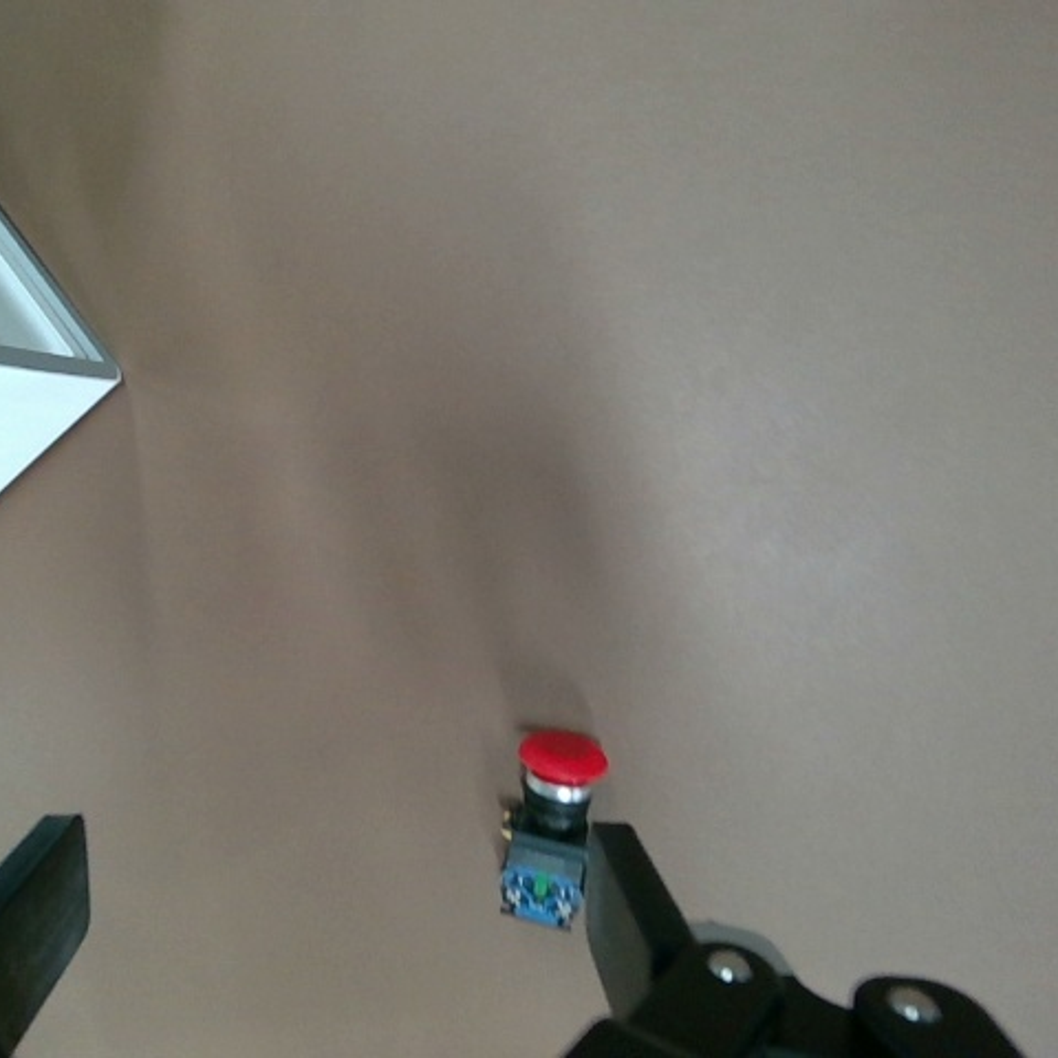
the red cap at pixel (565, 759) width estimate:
38 millimeters
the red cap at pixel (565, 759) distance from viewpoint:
364 millimeters
